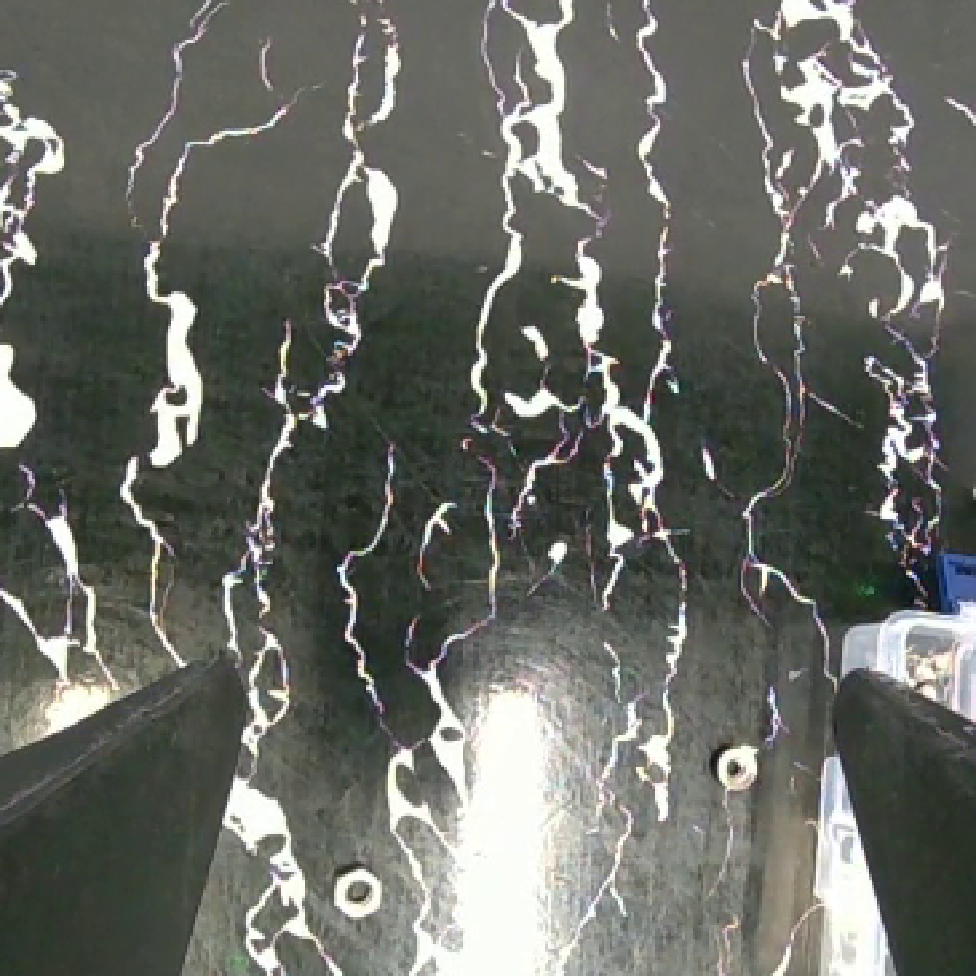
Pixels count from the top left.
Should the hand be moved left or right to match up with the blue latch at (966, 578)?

Right.

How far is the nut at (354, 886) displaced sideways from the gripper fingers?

2.2 in to the left.

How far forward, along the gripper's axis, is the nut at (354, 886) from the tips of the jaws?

1.8 in.

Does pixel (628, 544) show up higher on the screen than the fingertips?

Yes.

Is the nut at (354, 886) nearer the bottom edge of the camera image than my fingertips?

Yes.

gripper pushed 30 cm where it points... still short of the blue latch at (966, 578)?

No.

